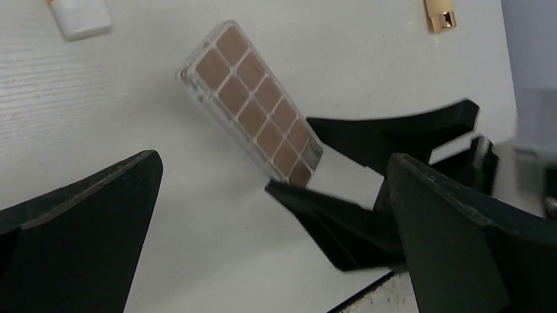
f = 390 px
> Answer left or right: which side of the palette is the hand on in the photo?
Right
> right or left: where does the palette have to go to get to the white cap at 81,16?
Left
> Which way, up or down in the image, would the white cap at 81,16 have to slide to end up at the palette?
Down
